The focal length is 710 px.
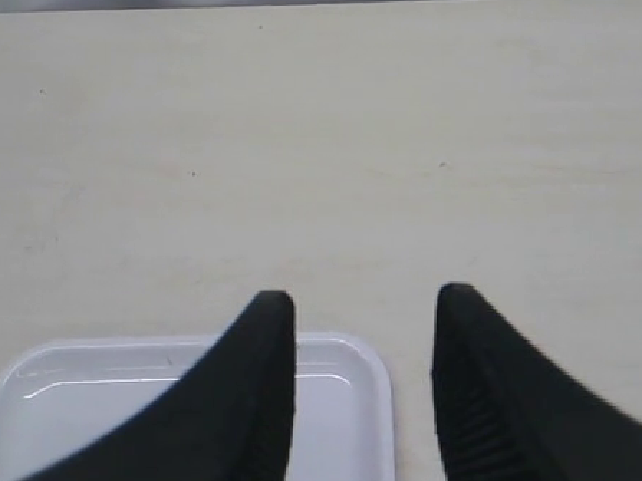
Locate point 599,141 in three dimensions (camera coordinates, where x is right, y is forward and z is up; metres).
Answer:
(0.176, 0.441, 0.062)

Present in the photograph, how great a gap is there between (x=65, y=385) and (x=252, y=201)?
0.480ft

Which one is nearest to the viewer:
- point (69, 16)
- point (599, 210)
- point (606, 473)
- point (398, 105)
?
point (606, 473)

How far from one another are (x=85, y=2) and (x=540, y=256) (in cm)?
43.3

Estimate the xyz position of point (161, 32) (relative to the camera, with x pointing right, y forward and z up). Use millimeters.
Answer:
(-127, 555, 166)

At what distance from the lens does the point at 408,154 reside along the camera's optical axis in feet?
1.481

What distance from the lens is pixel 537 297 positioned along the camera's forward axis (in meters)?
0.382

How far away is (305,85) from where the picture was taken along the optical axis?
1.641ft

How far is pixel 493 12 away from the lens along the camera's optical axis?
527 millimetres

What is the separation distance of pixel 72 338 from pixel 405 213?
20.0cm

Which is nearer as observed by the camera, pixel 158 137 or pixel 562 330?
pixel 562 330

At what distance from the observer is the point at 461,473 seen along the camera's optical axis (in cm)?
10.3

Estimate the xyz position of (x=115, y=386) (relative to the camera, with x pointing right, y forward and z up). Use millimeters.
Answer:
(-105, 377, -74)

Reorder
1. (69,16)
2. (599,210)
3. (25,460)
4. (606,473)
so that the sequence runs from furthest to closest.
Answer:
1. (69,16)
2. (599,210)
3. (25,460)
4. (606,473)

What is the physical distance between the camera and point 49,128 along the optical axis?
1.647 feet

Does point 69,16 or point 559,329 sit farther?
point 69,16

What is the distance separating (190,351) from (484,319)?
290 mm

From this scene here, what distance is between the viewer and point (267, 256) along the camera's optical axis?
41.7cm

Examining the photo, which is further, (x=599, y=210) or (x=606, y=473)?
(x=599, y=210)

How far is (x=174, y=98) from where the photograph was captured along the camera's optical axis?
507 mm

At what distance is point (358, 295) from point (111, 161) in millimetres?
199

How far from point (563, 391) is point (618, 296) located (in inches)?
12.67

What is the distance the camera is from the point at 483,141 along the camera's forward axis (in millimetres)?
451
